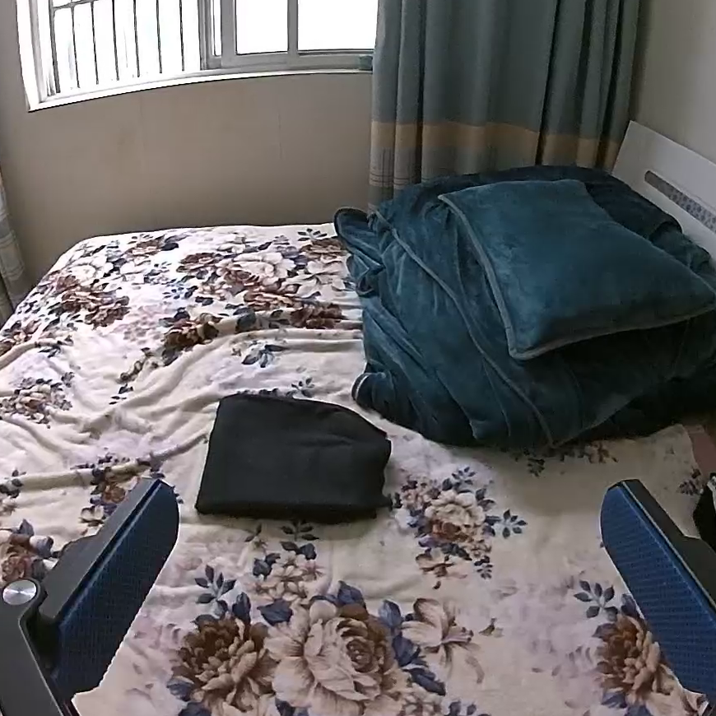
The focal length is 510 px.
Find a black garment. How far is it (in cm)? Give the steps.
Position in the image: (295, 457)
Edges: (206, 451), (387, 464)
Size in pixels = √((387 - 206)² + (464 - 451)²) = 181 px
Actual size ≈ 30.9 cm
Depth = focal length × actual size / size in pixels = 510 × 30.9 / 181 = 87.1 cm
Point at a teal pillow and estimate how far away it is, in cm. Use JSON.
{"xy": [558, 305], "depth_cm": 80.8}
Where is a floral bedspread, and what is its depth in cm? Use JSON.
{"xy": [311, 602], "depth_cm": 64.0}
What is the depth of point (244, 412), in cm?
89.2
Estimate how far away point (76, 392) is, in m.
0.92
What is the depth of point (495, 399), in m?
0.82
